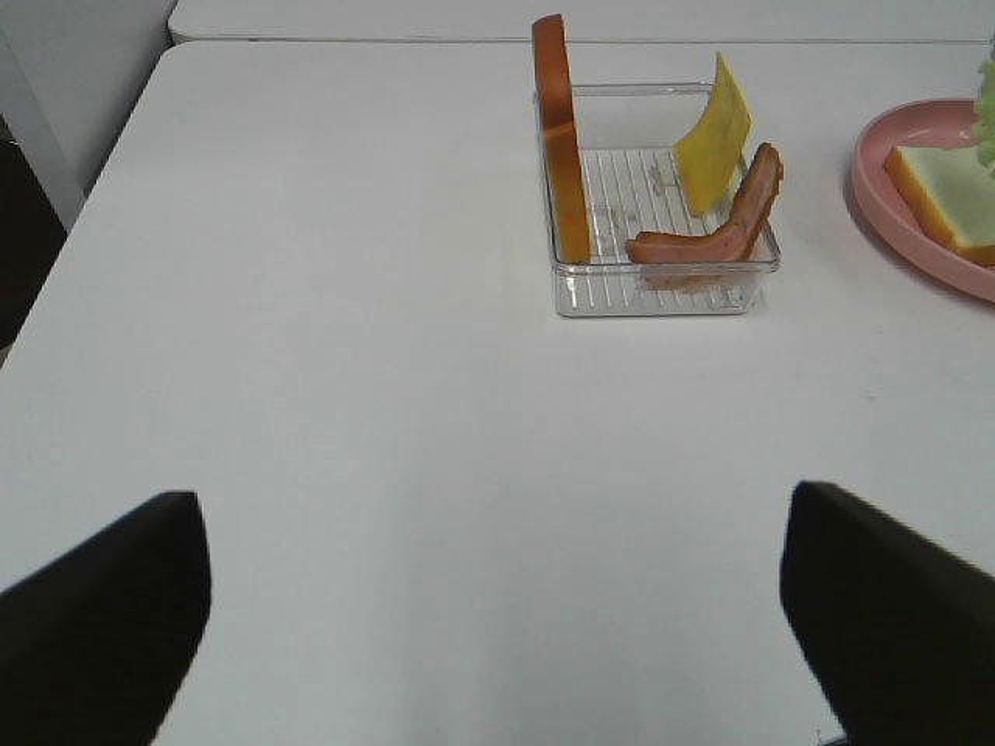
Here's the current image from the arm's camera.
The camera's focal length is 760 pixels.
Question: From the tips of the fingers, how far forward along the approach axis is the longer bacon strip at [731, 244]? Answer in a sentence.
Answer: Along the gripper's pointing direction, the longer bacon strip at [731, 244] lies ahead of the fingertips by 378 mm.

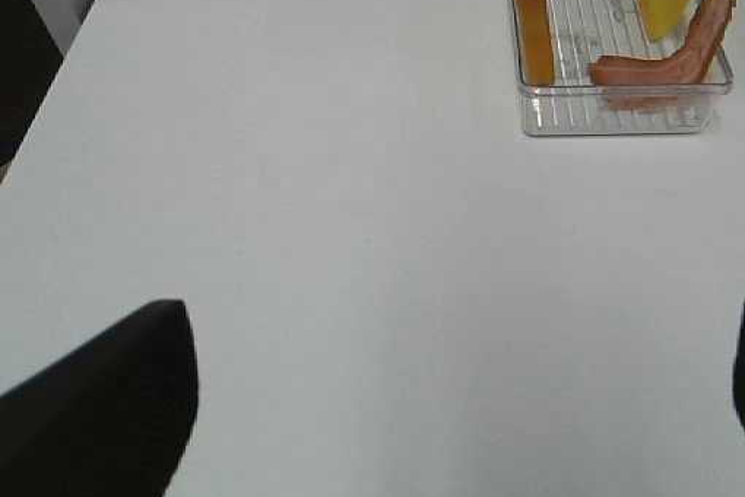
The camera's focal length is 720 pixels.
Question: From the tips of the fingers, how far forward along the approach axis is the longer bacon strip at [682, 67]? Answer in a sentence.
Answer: Along the gripper's pointing direction, the longer bacon strip at [682, 67] lies ahead of the fingertips by 380 mm.

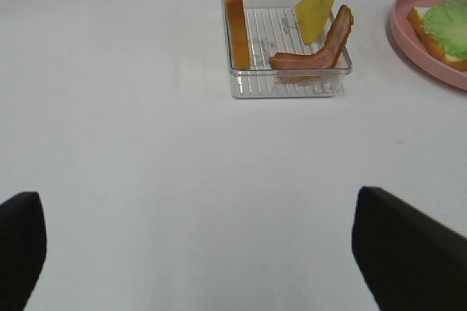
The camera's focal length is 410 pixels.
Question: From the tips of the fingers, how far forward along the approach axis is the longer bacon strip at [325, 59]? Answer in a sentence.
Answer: Along the gripper's pointing direction, the longer bacon strip at [325, 59] lies ahead of the fingertips by 378 mm.

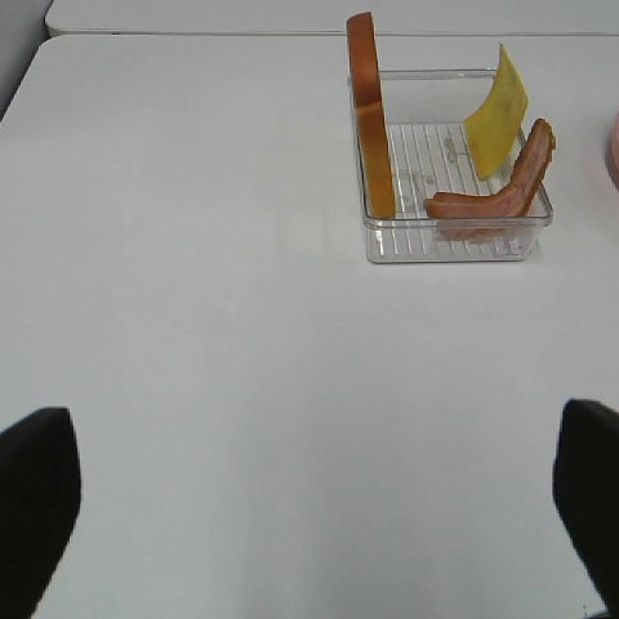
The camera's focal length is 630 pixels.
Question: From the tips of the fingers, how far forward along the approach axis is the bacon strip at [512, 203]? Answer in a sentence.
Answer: Along the gripper's pointing direction, the bacon strip at [512, 203] lies ahead of the fingertips by 378 mm.

